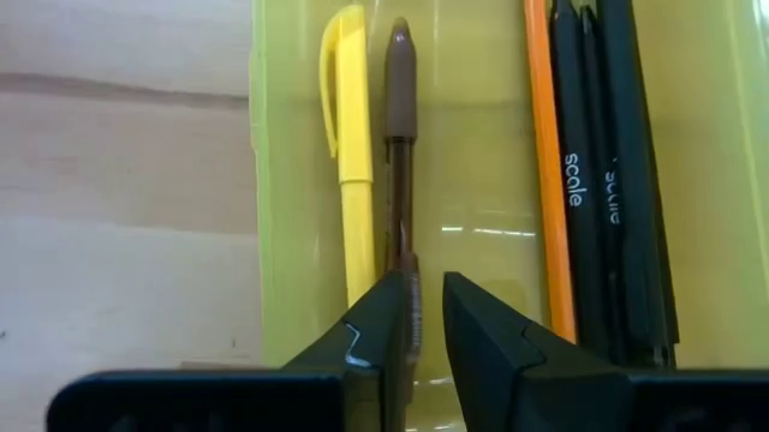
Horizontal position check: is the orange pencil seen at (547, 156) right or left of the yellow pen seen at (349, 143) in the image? Right
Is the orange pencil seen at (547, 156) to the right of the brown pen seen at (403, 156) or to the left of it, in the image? Right
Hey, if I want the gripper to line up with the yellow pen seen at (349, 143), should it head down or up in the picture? Up
